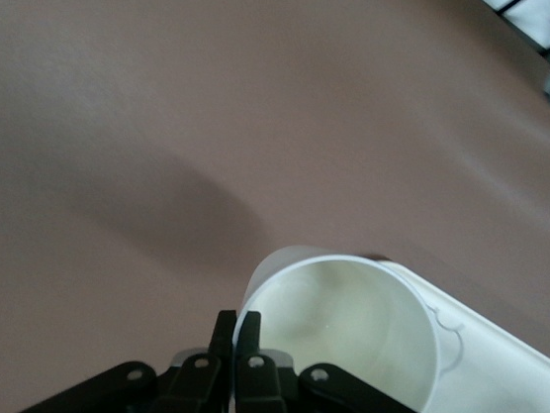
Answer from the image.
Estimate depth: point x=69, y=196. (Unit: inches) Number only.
11.5

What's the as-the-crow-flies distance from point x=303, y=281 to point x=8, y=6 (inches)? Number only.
11.9

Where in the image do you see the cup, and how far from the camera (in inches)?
x=348, y=337, 7.7 in

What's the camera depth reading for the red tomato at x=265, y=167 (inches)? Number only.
no red tomato in view

